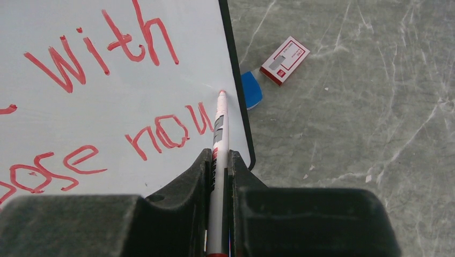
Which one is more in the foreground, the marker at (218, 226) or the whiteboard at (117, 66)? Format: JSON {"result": "marker"}
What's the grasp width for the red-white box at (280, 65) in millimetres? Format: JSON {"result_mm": 37}
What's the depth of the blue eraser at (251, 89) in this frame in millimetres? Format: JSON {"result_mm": 297}
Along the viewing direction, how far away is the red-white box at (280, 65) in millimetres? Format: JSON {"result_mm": 318}
